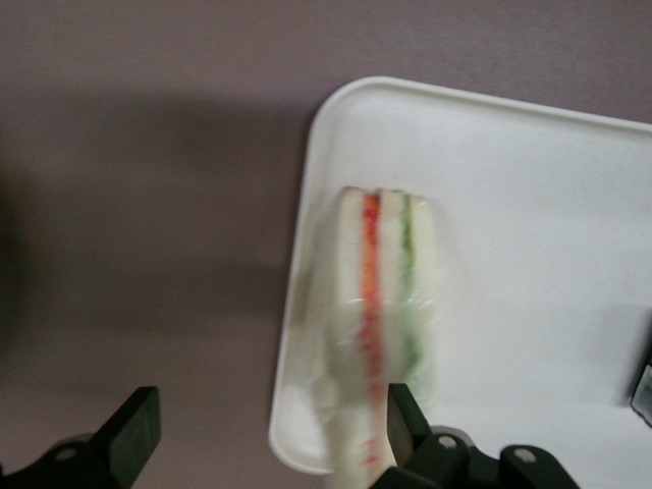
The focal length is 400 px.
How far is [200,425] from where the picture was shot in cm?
29.0

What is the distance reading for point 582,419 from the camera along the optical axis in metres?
0.274

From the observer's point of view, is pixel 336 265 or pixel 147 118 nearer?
pixel 336 265

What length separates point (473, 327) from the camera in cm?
25.2

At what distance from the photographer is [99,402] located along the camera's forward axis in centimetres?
28.7

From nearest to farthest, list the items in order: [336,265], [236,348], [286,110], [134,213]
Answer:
[336,265], [286,110], [134,213], [236,348]

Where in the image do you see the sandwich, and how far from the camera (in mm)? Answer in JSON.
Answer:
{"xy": [380, 307], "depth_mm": 177}

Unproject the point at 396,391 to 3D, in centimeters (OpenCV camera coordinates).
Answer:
(2.5, 5.1, 14.2)

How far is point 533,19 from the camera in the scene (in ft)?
0.624

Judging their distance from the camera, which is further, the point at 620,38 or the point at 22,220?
the point at 22,220

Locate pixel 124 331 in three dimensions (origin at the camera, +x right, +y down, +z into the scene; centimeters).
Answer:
(-13.7, 5.5, 26.3)

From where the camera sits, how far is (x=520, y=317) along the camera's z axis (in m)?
0.248

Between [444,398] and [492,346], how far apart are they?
0.051 metres

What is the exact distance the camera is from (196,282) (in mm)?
248

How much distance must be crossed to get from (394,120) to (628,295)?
18.0 centimetres

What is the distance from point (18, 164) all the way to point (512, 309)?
0.307 meters

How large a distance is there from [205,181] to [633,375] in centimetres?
30.0

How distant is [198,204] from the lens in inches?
9.05
